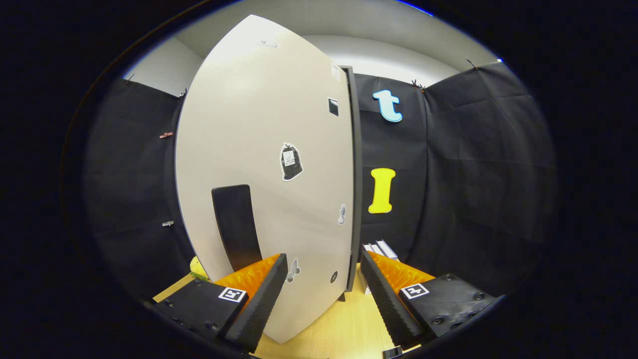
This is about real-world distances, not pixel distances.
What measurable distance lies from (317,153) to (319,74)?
199 millimetres

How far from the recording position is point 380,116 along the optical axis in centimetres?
87.4

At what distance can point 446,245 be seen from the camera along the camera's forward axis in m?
0.748

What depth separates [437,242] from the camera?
81.9cm

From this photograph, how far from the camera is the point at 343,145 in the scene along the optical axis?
34.5 centimetres

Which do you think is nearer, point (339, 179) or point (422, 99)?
point (339, 179)

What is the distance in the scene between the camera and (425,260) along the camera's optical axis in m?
0.884

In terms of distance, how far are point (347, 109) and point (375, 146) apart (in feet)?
1.944

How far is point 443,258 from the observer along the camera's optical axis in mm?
746

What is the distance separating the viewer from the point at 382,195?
932mm

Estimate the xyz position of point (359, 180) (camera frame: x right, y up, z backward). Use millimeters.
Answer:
(89, 15, -395)

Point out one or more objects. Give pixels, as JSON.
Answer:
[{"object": "shoe cabinet door", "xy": [269, 149]}]

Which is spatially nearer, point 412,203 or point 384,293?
point 384,293

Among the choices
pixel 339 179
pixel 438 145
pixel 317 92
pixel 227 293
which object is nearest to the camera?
pixel 227 293

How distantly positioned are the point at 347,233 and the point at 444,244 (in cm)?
85.8

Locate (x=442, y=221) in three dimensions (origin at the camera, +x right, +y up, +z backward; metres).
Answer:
(0.752, -0.254, -0.813)

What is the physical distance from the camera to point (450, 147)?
0.752m

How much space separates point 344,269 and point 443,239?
80.7cm
